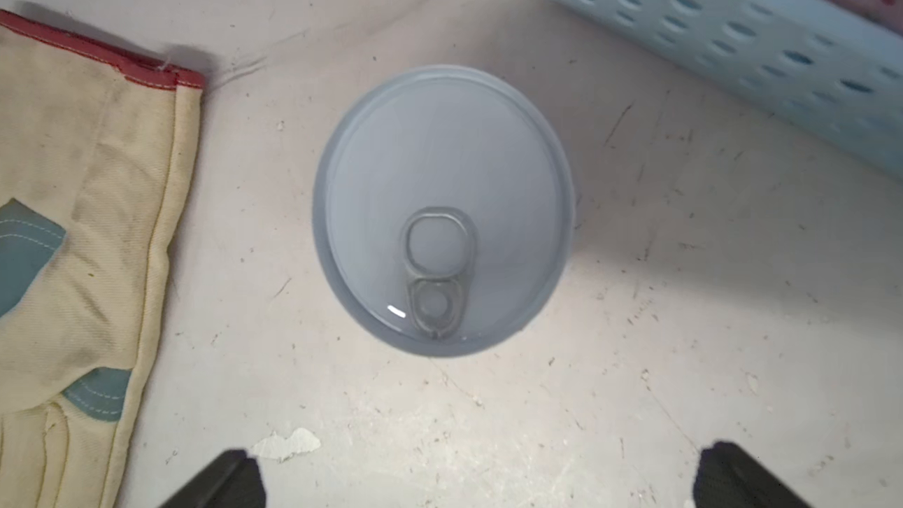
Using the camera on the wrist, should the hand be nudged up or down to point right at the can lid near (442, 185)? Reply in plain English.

As shown by the wrist cam, the gripper reaches the can lid near (442, 185) in aim by moving up.

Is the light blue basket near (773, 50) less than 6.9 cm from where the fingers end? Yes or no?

No.

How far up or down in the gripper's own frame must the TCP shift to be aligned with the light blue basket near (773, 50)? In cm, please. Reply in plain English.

For the arm to point straight at the light blue basket near (773, 50), its up/down shift in gripper coordinates is 6.7 cm up.

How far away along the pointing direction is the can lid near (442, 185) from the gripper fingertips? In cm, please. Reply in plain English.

Only counting the approach direction, the can lid near (442, 185) is forward of the fingertip plane by 5.8 cm.

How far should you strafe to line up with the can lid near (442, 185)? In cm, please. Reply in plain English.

The side offset from the fingertips to the can lid near (442, 185) works out to 1.0 cm left.

